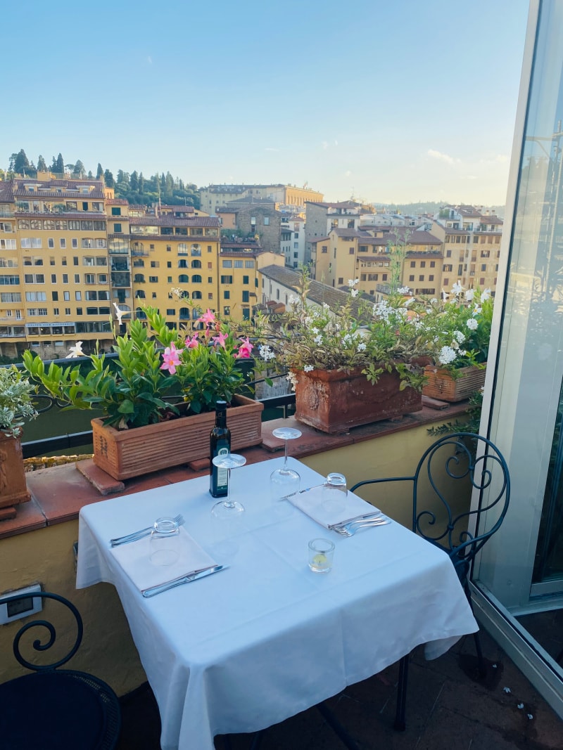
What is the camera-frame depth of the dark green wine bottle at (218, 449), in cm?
152.8
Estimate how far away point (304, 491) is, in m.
1.56
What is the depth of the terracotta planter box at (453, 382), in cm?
266.6
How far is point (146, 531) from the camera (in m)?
1.29
